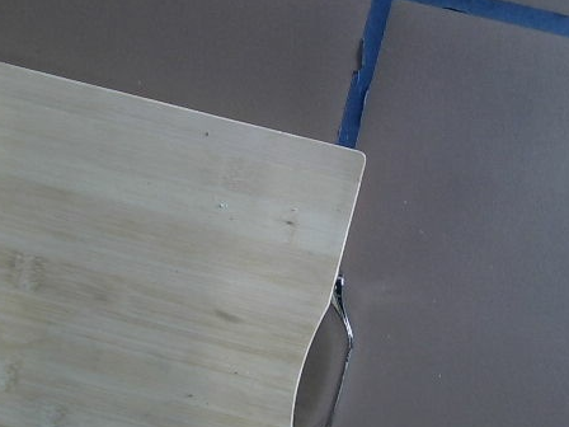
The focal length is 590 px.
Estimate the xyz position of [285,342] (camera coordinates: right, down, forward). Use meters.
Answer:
(0.000, 0.070, 0.315)

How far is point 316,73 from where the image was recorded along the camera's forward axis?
316 mm

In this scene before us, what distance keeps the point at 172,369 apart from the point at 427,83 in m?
0.205

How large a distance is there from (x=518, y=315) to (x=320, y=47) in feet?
0.594

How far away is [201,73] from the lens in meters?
0.316

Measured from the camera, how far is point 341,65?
31.6 cm

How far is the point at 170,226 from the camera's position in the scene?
1.019 feet

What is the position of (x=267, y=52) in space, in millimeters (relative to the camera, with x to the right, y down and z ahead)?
(-9, -85, 316)

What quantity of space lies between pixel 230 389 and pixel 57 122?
170 millimetres

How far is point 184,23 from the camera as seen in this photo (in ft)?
1.033

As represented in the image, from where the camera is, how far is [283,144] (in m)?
0.310

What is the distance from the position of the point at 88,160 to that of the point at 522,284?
0.798 feet

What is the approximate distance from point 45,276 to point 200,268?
8.4cm

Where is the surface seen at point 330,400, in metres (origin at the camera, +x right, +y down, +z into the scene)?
(0.026, 0.105, 0.326)

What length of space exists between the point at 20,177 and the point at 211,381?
0.149 m

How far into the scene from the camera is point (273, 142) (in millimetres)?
310

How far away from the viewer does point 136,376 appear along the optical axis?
31.5cm

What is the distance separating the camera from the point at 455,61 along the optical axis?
1.036 feet
